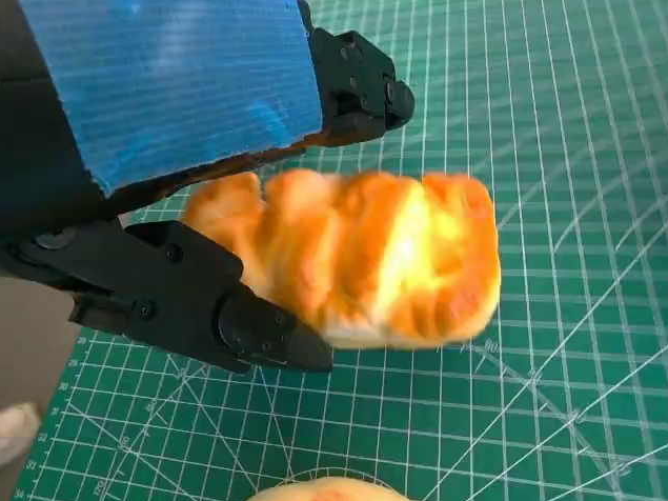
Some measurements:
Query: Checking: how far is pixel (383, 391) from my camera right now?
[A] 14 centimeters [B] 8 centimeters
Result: A
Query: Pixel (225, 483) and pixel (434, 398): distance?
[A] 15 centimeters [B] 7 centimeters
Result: B
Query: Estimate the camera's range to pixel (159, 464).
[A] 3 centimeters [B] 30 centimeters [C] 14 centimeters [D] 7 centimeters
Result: C
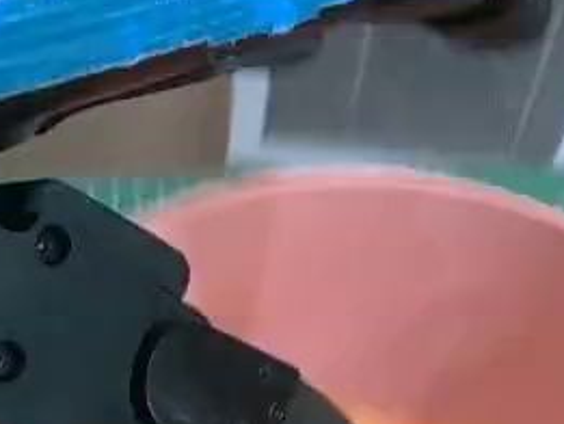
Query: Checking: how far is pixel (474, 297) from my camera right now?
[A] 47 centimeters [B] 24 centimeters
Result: B
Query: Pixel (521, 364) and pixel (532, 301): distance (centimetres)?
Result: 2 centimeters
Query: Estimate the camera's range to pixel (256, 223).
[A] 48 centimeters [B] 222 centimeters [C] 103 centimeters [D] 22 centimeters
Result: D
